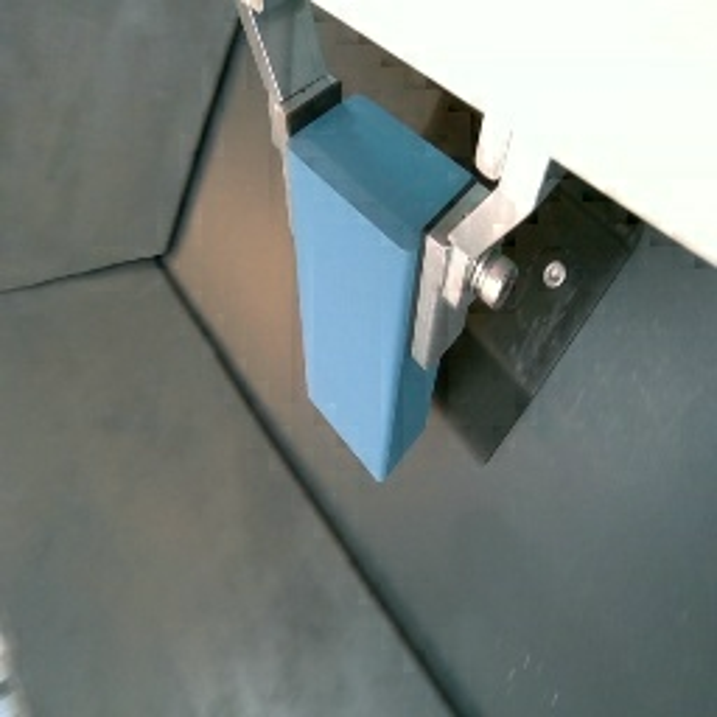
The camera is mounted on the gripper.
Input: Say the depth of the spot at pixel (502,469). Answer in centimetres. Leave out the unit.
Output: 25.4
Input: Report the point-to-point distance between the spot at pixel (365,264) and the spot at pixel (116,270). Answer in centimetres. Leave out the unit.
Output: 35.2
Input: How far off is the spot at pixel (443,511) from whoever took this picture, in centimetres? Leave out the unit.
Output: 27.5
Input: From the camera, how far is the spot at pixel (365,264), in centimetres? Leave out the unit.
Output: 13.3
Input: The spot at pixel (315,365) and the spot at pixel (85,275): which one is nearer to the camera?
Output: spot at pixel (315,365)
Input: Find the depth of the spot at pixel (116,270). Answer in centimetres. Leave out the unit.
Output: 40.3
